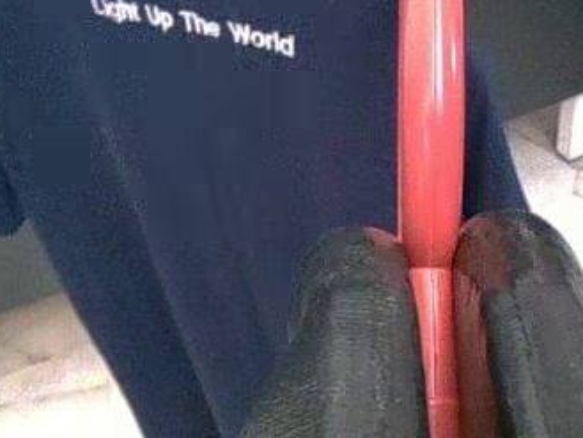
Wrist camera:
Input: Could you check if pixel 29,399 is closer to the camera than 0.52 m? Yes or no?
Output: no
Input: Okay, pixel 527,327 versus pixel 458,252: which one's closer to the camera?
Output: pixel 527,327
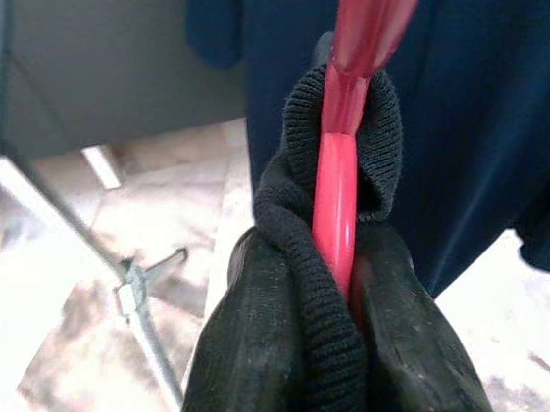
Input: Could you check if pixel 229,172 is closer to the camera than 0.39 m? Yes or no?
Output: no
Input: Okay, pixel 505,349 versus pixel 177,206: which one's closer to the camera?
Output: pixel 505,349
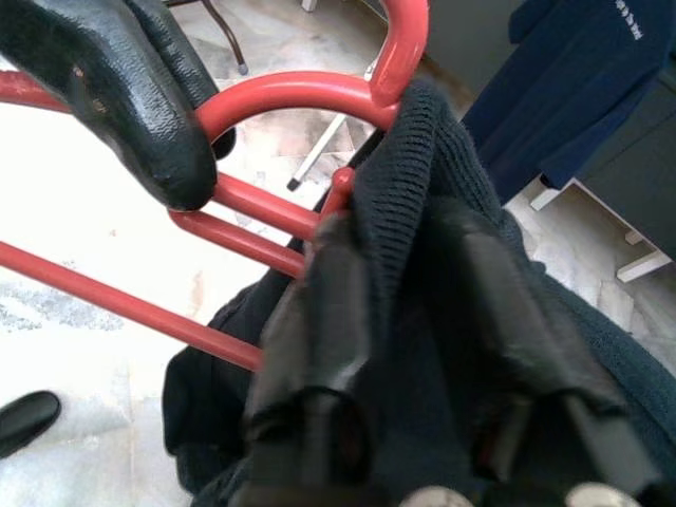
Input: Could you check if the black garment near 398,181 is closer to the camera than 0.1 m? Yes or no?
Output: yes
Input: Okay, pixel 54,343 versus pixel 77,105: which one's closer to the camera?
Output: pixel 77,105
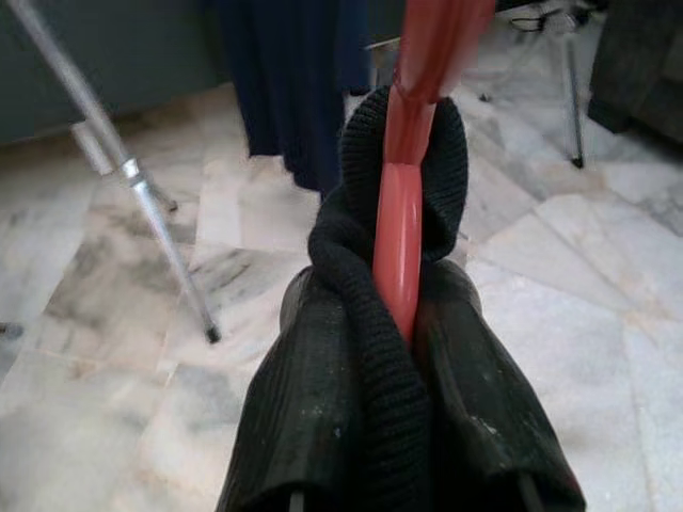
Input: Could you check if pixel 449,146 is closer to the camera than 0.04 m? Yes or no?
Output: no
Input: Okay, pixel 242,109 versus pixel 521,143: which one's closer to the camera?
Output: pixel 242,109
